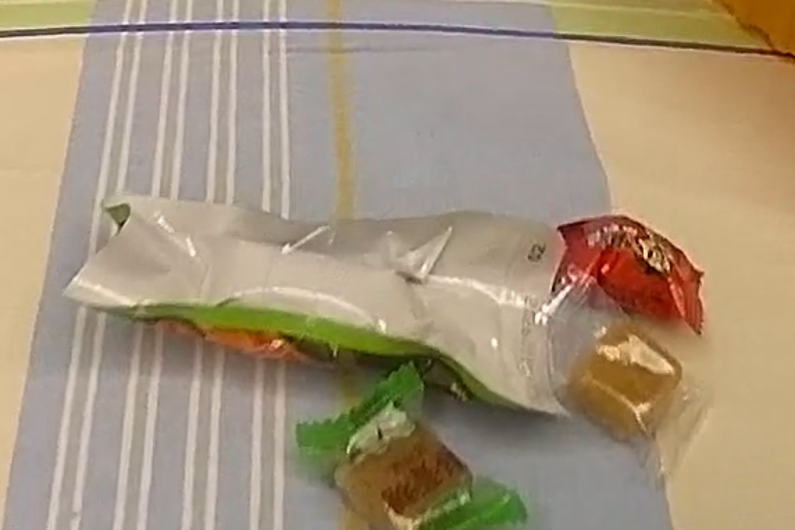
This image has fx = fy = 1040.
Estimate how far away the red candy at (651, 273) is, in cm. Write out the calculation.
Actual size: about 3.6 cm
Opposite edges: (564, 242), (698, 290)
Size in pixels = sqrt((698 - 564)^2 + (290 - 242)^2) = 142 px
Distance = focal length * actual size / size in pixels = 1040 * 3.6 / 142 = 26.4 cm
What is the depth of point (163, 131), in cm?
27.3
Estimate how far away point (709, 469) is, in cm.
24.1
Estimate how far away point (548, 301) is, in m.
0.24
